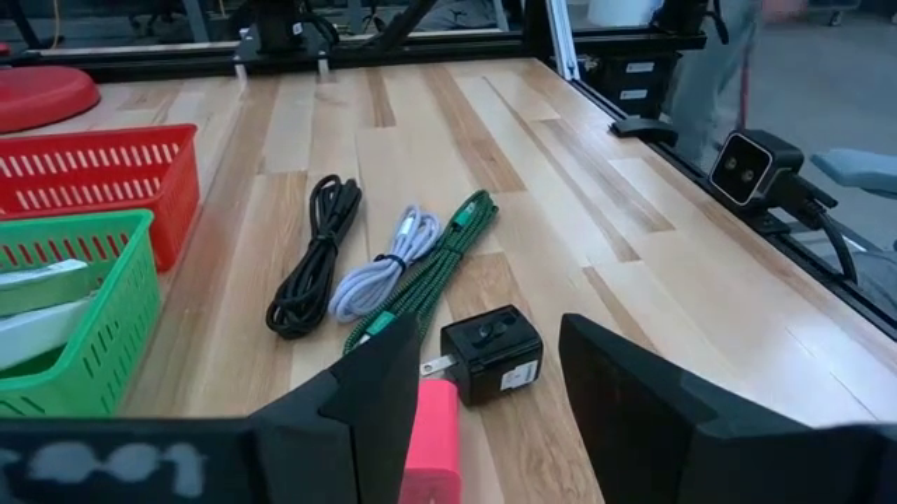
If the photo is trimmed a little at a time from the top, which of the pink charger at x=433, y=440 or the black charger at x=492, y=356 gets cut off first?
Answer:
the black charger
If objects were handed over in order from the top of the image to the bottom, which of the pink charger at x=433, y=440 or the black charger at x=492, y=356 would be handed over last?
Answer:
the pink charger
